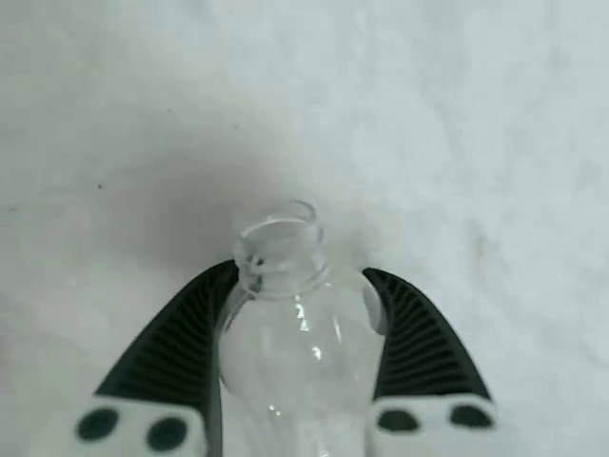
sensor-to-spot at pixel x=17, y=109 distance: 127 mm.
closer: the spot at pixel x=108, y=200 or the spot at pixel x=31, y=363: The spot at pixel x=108, y=200.
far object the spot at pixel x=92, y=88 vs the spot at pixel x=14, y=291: The spot at pixel x=14, y=291.
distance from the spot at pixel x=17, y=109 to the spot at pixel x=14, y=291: 69 mm.
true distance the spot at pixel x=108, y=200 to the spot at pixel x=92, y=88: 35 mm.
